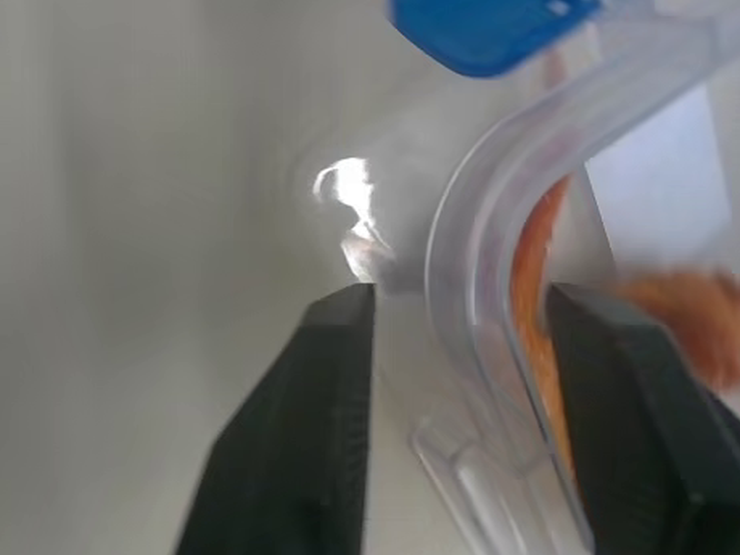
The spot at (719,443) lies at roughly 60 mm from the camera.
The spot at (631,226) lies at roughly 159 mm from the camera.
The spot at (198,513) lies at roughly 64 mm from the camera.
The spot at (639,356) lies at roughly 68 mm from the camera.
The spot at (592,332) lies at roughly 76 mm from the camera.
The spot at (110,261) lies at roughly 109 mm from the camera.
